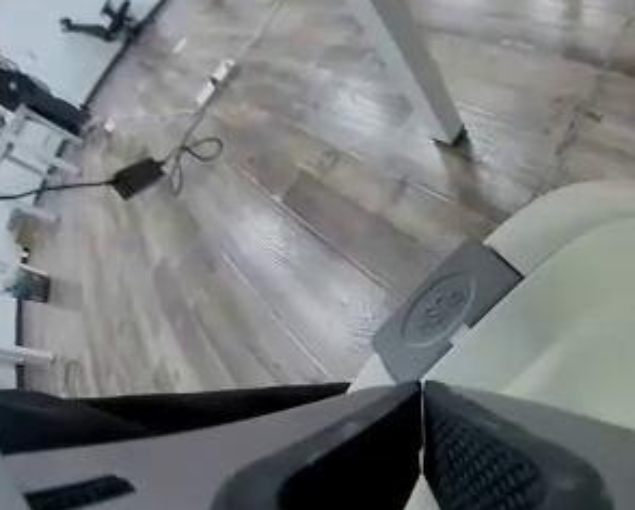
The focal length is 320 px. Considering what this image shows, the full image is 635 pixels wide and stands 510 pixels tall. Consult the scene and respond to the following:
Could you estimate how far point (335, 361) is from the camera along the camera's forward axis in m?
0.626

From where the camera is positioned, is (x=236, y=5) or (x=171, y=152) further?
(x=236, y=5)

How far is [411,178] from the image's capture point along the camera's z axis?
620 millimetres

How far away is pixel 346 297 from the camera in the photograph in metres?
0.645

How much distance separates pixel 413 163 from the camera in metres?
0.627

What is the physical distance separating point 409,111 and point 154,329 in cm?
102.6

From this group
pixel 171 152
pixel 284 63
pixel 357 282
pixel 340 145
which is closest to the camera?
pixel 357 282

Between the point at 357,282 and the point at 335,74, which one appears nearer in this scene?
the point at 357,282

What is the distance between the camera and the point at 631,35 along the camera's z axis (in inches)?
14.49

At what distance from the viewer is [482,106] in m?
0.556

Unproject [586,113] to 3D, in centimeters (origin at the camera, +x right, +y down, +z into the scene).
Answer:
(46.6, -25.6, 41.5)

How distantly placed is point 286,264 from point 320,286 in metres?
0.120

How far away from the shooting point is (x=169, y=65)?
6.627ft

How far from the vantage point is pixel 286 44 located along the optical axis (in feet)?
3.710

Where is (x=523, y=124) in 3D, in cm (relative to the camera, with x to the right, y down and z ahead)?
(37.2, -24.6, 49.2)

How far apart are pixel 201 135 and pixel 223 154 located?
25.2 centimetres

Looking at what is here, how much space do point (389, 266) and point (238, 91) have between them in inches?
39.17
